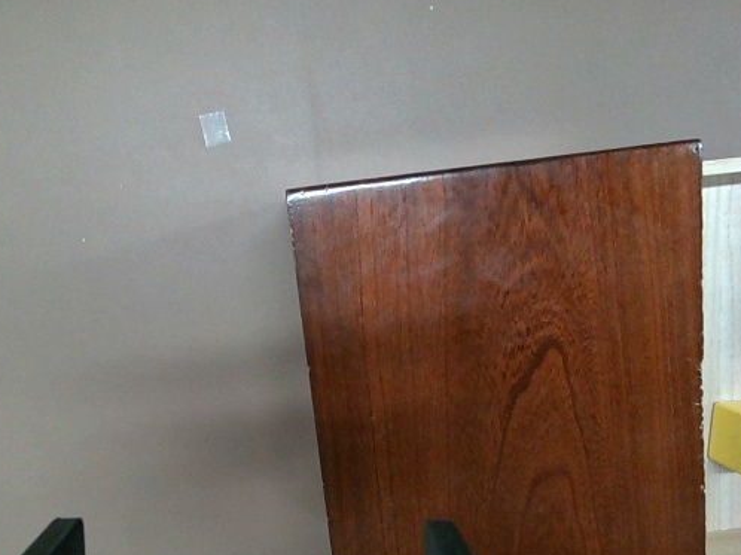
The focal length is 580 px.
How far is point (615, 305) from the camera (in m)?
0.365
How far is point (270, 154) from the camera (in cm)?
55.1
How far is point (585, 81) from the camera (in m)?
0.544
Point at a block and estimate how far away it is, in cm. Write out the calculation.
Location: (737, 439)
Opposite edges: (735, 400), (735, 472)
Span in pixels = 472 - 400 = 72 px
Actual span ~ 5.7 cm
Distance from the camera = focal length * actual span / span in pixels = 580 * 5.7 / 72 = 45.9 cm
